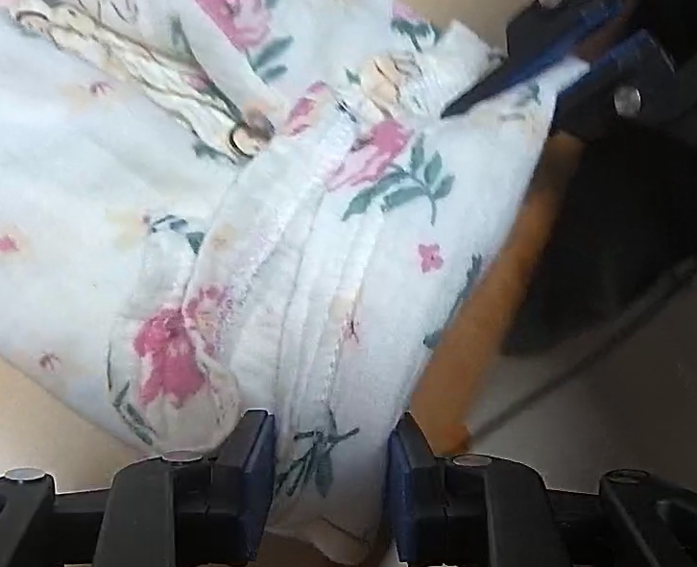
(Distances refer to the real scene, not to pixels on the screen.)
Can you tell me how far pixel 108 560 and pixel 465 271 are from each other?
11.6 centimetres

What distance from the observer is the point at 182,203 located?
0.182 meters

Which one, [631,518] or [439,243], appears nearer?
[631,518]

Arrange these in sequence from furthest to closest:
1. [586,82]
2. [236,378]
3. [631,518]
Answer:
[586,82]
[236,378]
[631,518]

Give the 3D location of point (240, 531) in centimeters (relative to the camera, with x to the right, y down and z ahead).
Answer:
(-1.6, 3.7, 10.2)

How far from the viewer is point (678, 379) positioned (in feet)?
3.278

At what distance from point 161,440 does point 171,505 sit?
2.76 inches

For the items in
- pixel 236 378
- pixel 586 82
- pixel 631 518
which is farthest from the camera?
pixel 586 82

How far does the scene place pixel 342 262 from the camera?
164 mm

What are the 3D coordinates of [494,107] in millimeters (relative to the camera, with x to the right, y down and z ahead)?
(39, -47, 188)

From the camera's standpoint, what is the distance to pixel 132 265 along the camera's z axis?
0.171m

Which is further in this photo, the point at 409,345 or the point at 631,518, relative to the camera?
the point at 409,345

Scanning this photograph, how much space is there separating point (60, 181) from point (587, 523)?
0.147 m

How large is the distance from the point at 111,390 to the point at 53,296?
0.027 metres

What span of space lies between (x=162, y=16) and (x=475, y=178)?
0.103 meters

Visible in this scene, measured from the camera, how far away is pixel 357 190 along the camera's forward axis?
0.175m

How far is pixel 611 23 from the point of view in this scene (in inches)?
6.75

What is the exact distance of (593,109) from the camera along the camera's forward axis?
0.598 feet

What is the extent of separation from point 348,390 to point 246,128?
0.083 metres

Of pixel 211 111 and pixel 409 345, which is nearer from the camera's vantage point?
pixel 409 345

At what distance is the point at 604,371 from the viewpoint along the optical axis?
96.3 centimetres

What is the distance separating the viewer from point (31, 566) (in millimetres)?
79

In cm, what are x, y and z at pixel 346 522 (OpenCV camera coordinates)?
(-0.1, 5.4, 15.7)
